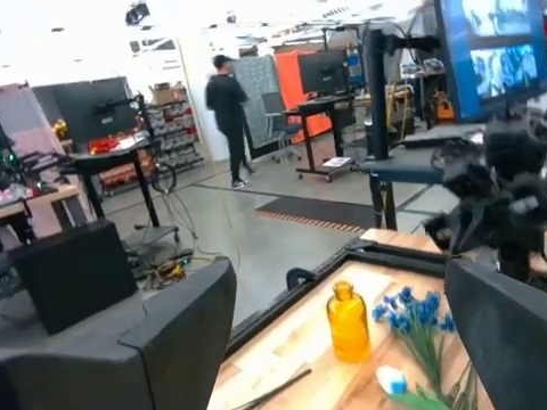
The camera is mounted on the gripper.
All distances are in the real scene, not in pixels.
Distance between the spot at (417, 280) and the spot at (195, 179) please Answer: Between the spot at (417, 280) and the spot at (195, 179), the distance is 530 cm.
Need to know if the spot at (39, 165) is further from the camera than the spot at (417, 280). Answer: Yes.
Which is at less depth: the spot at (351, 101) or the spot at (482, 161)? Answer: Of the spot at (351, 101) and the spot at (482, 161), the camera is closer to the spot at (482, 161).
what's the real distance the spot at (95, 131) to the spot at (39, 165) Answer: Taking depth into account, the spot at (95, 131) and the spot at (39, 165) are 47 cm apart.
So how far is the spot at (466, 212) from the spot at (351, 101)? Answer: Measured in 3D, the distance from the spot at (466, 212) to the spot at (351, 101) is 431 cm.
